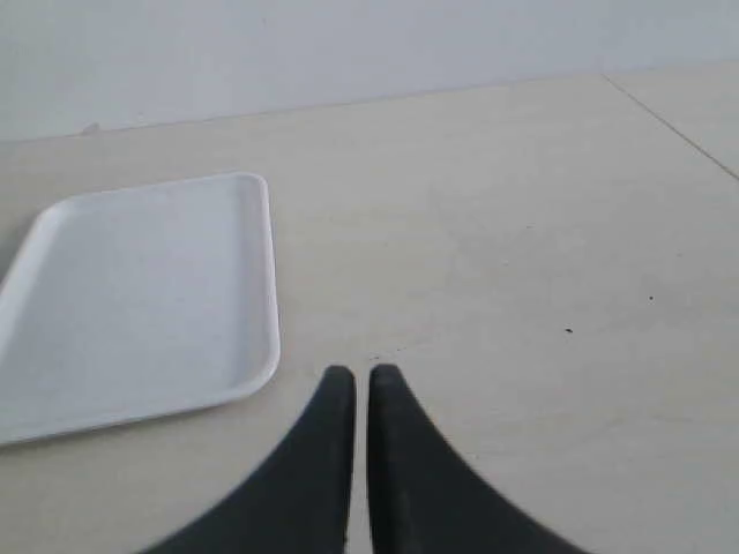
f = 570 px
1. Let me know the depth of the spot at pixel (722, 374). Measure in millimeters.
About 311 millimeters
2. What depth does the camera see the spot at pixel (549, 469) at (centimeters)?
About 27.2 centimeters
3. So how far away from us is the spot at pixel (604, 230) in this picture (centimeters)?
About 42.5 centimeters
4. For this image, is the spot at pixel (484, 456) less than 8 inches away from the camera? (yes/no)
No
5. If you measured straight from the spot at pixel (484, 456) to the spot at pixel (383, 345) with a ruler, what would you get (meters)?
About 0.092 meters
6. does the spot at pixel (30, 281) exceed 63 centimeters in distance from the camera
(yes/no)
No
